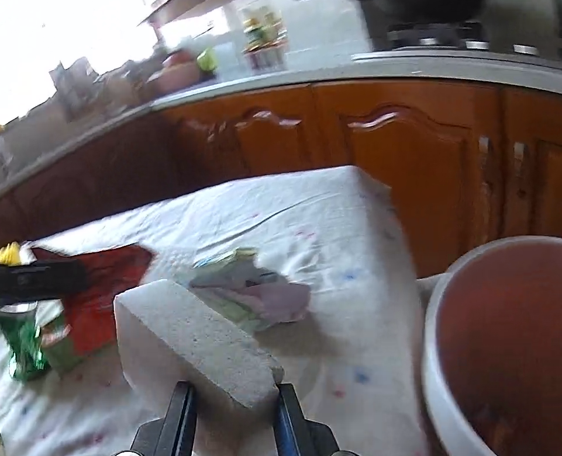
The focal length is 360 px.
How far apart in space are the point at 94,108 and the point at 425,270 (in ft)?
5.413

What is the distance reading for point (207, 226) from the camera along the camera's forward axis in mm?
415

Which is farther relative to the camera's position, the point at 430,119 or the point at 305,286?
the point at 430,119

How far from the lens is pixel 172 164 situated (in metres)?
1.572

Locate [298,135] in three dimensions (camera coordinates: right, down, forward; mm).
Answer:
(52, -253, 963)

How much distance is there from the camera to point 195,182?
151.7 cm

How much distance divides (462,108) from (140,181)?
1298mm

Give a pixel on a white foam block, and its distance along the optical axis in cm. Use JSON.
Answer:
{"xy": [195, 336], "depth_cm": 11.5}

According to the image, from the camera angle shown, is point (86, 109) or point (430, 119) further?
point (86, 109)

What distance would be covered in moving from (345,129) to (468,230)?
359 mm

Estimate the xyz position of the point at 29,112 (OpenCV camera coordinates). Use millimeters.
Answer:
(-1233, -670, 1456)

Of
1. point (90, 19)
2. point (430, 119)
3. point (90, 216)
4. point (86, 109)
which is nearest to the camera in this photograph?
point (430, 119)

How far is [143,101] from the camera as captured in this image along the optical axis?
68.92 inches

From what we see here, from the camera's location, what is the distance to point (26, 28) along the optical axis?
4.867ft

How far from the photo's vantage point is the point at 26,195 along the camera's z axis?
1.174 m

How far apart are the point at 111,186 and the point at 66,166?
222mm

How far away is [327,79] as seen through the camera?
0.787m

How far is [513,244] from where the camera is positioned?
0.755 feet
